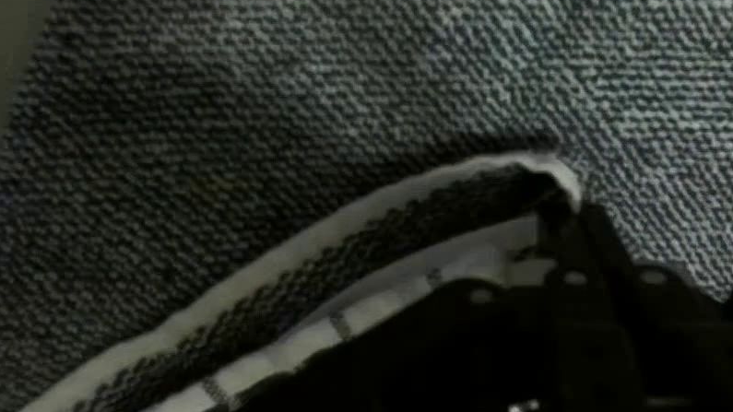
1. Give an estimate of the distance between the spot at (5, 6) and the spot at (551, 88). (in inches) Tell me briefly.
My estimate is 5 inches.
2. Quick one: depth of the spot at (500, 11)? (in inches) Tell me briefly.
Maybe 6 inches.
3. Please tell me the depth of the spot at (301, 274) as seen from the camera. (in inches) Tell me briefly.
Looks like 7 inches.
4. The spot at (423, 238) is how far from the camera? (in inches) Tell me briefly.
I'd estimate 7 inches.
5. depth of the spot at (551, 88)
(in inches) Tell me briefly.
7 inches.
